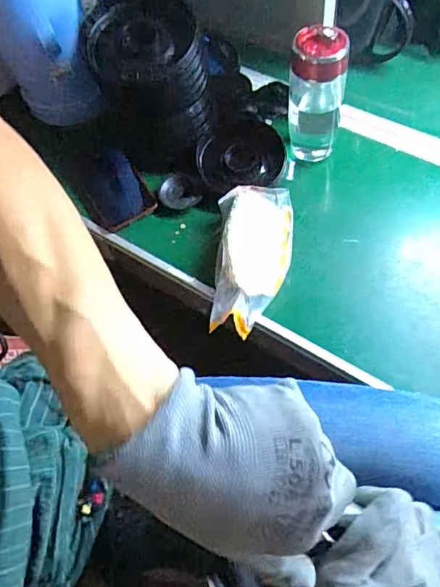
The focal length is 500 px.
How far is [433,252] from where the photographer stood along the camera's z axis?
611 mm

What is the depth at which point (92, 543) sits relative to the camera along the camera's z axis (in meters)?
0.405

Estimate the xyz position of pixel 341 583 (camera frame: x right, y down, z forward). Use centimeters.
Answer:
(7.2, 16.9, 29.9)

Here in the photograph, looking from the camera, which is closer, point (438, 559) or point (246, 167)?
point (438, 559)

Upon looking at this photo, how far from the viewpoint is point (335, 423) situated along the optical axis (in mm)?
436

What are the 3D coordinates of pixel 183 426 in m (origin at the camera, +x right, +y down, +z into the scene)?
(-0.017, 0.061, 0.236)

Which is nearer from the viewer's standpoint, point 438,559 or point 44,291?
point 44,291

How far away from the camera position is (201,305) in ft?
2.461

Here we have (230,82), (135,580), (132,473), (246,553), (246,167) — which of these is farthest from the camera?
(230,82)

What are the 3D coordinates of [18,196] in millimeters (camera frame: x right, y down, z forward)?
(-104, -50, 262)

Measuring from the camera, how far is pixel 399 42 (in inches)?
31.09

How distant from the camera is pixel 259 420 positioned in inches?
9.62

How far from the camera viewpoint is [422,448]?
41.0 cm

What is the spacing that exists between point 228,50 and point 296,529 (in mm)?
714

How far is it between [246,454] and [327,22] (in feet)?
1.871

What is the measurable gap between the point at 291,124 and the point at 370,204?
164 mm

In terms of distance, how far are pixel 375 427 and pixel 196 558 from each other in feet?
0.579

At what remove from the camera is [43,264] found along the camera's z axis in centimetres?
25.3

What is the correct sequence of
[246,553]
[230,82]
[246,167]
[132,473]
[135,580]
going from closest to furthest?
[132,473], [246,553], [135,580], [246,167], [230,82]

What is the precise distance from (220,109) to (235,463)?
0.674 meters

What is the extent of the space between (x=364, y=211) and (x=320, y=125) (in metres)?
0.139

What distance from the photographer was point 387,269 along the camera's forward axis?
2.005 feet

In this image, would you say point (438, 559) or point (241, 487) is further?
point (438, 559)
